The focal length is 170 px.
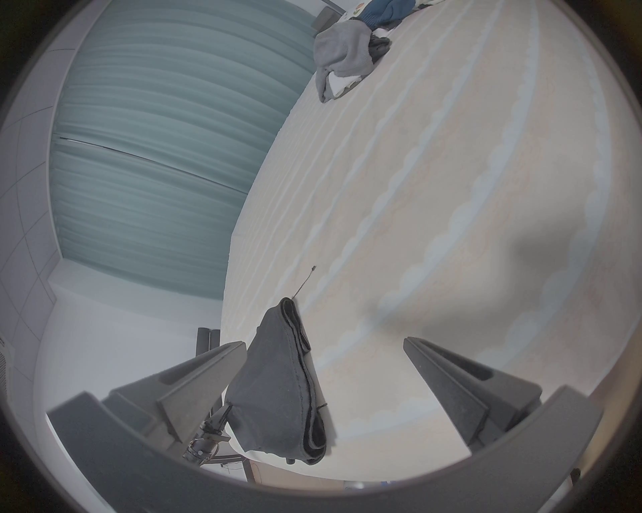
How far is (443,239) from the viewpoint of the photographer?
0.107 metres

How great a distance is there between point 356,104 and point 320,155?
0.121 m

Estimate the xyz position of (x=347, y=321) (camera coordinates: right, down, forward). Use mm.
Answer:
(26, 63, 161)

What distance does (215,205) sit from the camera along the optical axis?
1.459 metres

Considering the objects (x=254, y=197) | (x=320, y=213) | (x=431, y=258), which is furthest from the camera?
(x=254, y=197)

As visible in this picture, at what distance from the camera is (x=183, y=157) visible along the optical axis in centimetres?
108.1

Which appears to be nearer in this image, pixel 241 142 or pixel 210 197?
pixel 241 142

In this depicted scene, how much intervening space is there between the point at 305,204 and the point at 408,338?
267mm

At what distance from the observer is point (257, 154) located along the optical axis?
51.16 inches

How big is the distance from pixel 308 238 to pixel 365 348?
6.86 inches

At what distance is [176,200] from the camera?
1.276 m

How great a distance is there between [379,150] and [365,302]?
0.172 metres

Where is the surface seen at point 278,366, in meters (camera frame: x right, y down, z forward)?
(-0.060, 0.153, 0.215)

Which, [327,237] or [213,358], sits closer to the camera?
[213,358]

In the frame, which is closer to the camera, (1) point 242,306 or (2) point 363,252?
(2) point 363,252

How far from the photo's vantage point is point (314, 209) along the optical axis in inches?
10.61

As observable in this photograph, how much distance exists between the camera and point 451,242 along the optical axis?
0.102 m

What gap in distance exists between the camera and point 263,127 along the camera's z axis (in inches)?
46.07

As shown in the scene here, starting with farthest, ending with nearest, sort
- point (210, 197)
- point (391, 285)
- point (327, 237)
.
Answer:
point (210, 197) → point (327, 237) → point (391, 285)

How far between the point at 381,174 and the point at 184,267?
2.324 m

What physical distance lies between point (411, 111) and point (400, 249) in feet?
0.548

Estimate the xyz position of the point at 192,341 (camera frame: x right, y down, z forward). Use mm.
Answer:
(-1711, 1123, 1829)

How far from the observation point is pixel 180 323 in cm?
170.0
